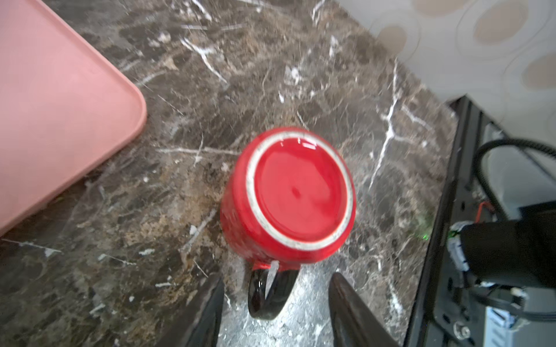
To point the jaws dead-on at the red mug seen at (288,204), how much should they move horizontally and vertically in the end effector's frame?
Right by 7 mm / up by 23 mm
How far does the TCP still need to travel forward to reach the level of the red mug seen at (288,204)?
Roughly 29 mm
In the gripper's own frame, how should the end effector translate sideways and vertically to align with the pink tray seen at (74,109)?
Left by 173 mm / up by 59 mm
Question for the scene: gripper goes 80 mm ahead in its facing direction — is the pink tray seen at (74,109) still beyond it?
Yes
